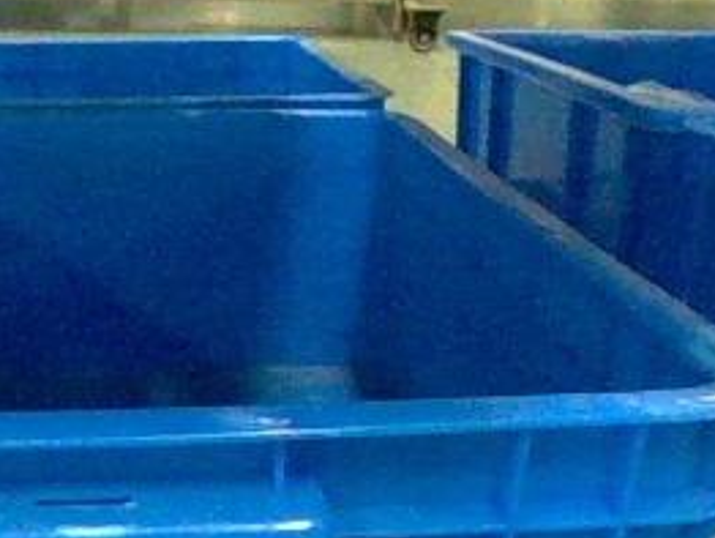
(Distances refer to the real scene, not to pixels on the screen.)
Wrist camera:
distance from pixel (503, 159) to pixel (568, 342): 614 millimetres
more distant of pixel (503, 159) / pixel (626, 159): pixel (503, 159)
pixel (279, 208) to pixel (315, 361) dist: 96 millimetres
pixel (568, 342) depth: 375 millimetres
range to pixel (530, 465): 248 millimetres
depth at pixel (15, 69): 1026 millimetres
